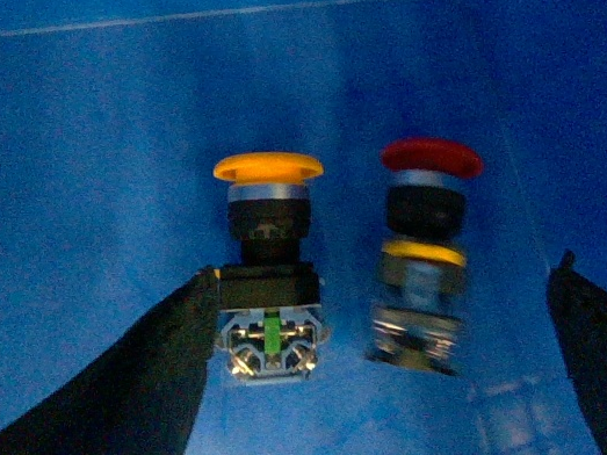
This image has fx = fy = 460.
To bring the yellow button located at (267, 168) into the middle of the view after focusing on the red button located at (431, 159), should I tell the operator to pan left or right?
left
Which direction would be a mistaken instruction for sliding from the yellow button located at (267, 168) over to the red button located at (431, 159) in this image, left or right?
left
